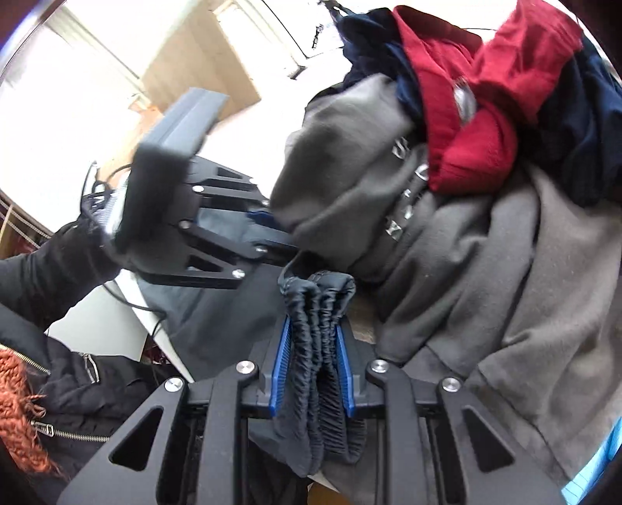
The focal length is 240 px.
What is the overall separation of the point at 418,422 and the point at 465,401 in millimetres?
17

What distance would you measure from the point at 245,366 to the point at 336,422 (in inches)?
2.58

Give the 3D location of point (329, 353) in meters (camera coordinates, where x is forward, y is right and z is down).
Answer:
(0.100, 0.008, 0.042)

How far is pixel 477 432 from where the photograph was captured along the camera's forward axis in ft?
0.132

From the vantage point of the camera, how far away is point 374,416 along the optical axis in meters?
0.059

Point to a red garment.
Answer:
(486,97)

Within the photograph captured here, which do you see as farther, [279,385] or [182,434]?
[279,385]

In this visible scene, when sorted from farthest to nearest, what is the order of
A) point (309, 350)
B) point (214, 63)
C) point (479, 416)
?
1. point (214, 63)
2. point (309, 350)
3. point (479, 416)

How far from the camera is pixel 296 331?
0.324ft

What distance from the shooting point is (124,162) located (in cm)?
74.4

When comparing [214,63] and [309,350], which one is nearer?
[309,350]

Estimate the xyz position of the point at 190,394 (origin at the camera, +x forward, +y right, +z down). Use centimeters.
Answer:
(6.0, -3.8, 4.3)

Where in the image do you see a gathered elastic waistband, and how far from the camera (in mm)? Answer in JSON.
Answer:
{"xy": [318, 307], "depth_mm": 102}

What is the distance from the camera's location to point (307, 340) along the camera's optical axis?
0.314 feet

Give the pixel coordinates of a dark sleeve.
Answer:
[46, 280]

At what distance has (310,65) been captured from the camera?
0.622 metres

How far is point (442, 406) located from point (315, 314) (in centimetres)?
6.4

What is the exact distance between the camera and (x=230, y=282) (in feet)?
0.478

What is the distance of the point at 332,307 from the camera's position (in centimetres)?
10.5
